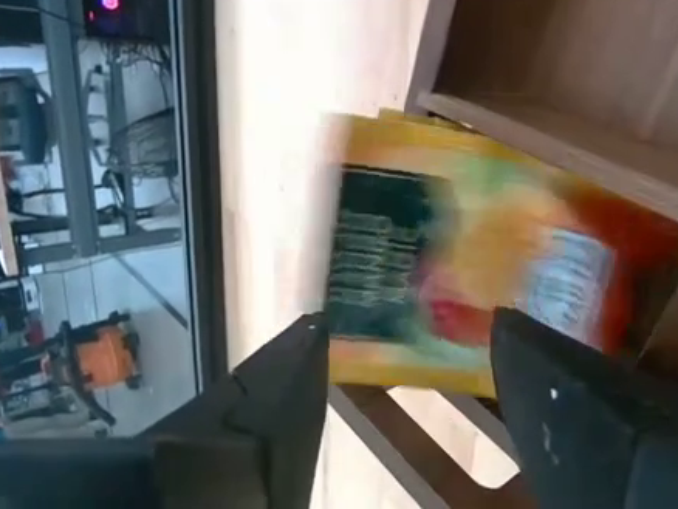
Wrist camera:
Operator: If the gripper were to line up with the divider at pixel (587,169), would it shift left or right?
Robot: right
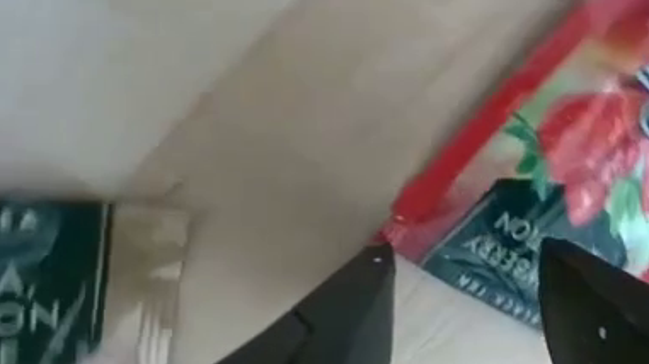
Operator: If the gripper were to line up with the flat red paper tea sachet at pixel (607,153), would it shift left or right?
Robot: right
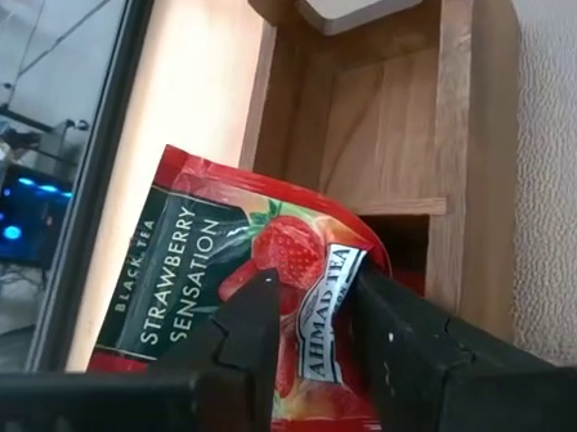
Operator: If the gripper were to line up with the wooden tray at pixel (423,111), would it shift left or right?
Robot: right
